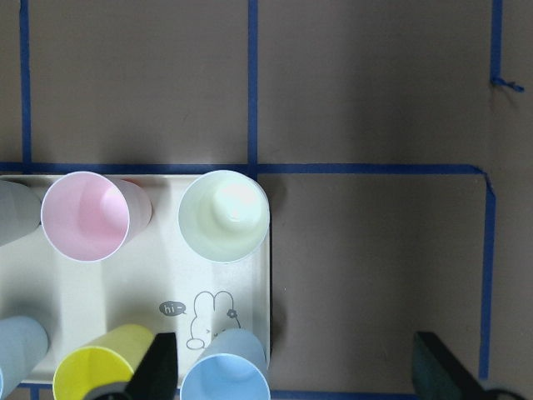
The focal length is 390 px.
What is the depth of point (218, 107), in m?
0.395
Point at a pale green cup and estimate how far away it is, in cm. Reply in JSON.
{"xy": [223, 215], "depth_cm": 40.1}
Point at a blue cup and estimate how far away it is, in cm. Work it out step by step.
Location: (225, 375)
Opposite edges: (195, 364), (266, 364)
Size in pixels = 266 − 195 = 71 px
Real size ≈ 6.8 cm
Depth = focal length × real size ÷ size in pixels = 390 × 6.8 ÷ 71 = 37.4 cm
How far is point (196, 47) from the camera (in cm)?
39.2
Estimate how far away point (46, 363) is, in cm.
42.0
